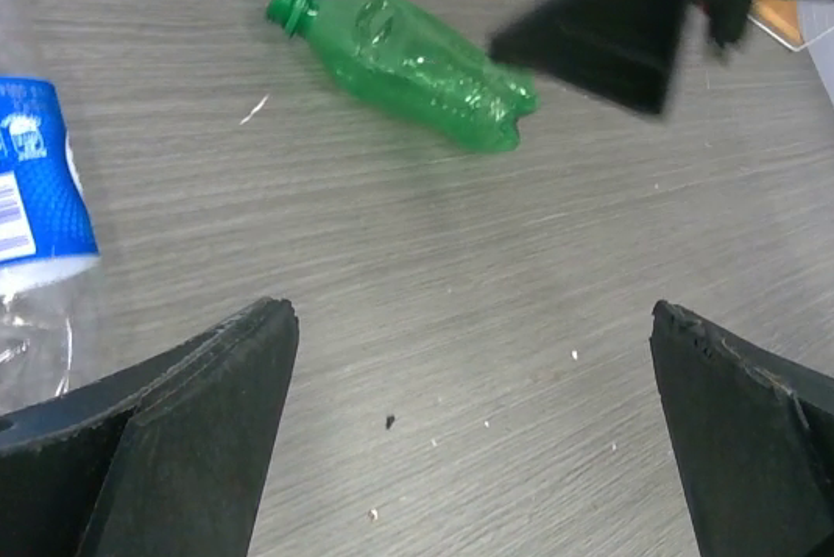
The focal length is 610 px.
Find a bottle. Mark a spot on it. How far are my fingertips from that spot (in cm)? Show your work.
Where the fingertips would meet: pixel (472, 317), depth ~ 14.9 cm
Bottle: pixel (382, 47), depth ~ 32.2 cm
Forward = object depth - fingertip depth = 32.2 - 14.9 = 17.3 cm
Right of the fingertips ~ -5.1 cm
Down from the fingertips ~ -12.1 cm
Total distance = sqrt(forward**2 + right**2 + down**2) = sqrt(17.3**2 + (-5.1)**2 + (-12.1)**2) = 21.7 cm
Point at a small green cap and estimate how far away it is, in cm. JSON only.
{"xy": [292, 0], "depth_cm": 31.9}
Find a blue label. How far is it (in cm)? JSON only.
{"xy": [36, 211], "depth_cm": 22.4}
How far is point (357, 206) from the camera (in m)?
0.343
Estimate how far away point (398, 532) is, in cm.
29.8
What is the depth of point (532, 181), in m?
0.421
